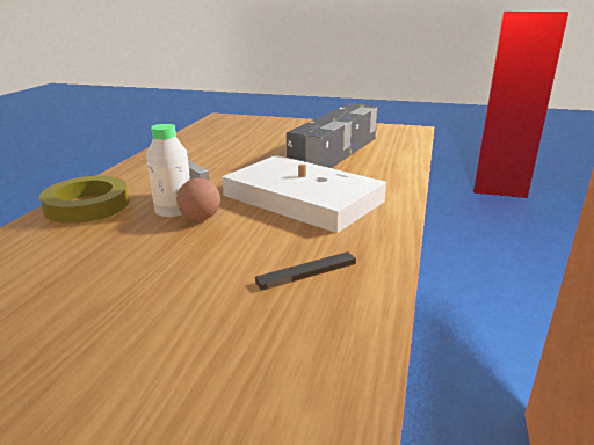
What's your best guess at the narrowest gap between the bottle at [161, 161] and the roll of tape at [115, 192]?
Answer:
Approximately 1.7 inches.
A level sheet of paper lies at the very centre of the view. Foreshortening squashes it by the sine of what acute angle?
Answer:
Approximately 26 deg.
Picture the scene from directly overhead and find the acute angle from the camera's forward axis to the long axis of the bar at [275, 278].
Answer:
Approximately 63 deg.
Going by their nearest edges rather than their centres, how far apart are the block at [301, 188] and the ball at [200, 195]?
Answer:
Approximately 1.9 inches.
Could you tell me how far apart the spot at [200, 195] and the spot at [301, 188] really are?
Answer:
Approximately 5.5 inches.
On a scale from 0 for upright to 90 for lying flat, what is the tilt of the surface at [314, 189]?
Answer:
Approximately 90 deg.
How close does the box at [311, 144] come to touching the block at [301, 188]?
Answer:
Approximately 0.7 inches.
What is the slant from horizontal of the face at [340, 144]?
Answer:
Approximately 90 deg.
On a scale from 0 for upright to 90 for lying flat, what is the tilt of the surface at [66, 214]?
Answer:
Approximately 0 deg.
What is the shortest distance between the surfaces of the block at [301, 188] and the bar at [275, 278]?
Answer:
Approximately 2.4 inches.
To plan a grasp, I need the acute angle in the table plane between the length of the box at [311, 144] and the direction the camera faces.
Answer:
Approximately 30 deg.
